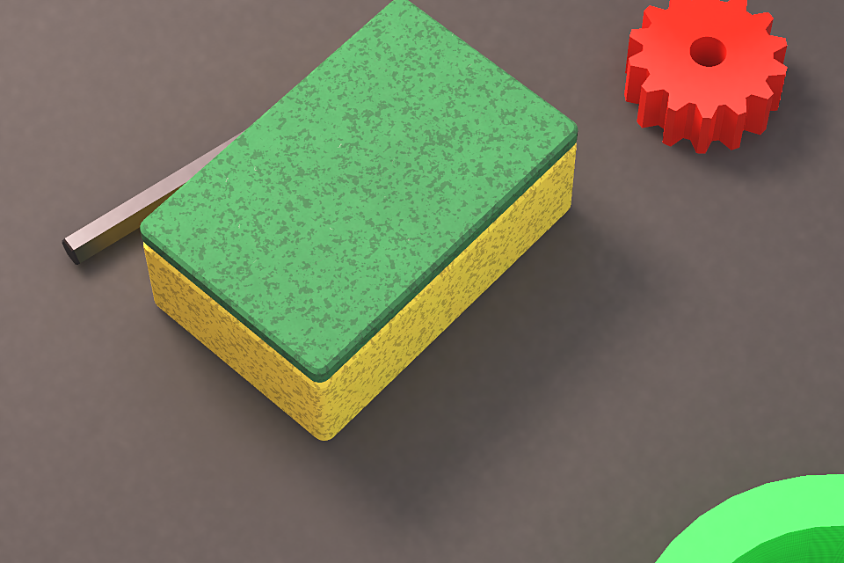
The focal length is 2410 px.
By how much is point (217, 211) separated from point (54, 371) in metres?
0.060

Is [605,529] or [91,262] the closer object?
[605,529]

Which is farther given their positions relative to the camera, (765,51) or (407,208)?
(765,51)

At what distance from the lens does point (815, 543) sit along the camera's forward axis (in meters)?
0.550

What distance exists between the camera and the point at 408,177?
0.575 metres

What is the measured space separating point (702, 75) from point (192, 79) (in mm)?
133

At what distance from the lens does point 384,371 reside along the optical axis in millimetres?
579

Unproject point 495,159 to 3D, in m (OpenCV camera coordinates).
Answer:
(0.018, -0.029, 0.577)

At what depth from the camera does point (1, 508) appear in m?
0.572

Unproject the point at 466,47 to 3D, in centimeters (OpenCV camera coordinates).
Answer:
(1.1, -5.8, 59.4)

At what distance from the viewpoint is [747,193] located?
61.6 cm

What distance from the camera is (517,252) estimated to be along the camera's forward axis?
601 mm

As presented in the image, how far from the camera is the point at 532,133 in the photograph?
22.87 inches

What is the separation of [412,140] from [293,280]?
0.048 m

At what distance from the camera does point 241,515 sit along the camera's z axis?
571 mm

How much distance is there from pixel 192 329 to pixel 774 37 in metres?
0.168
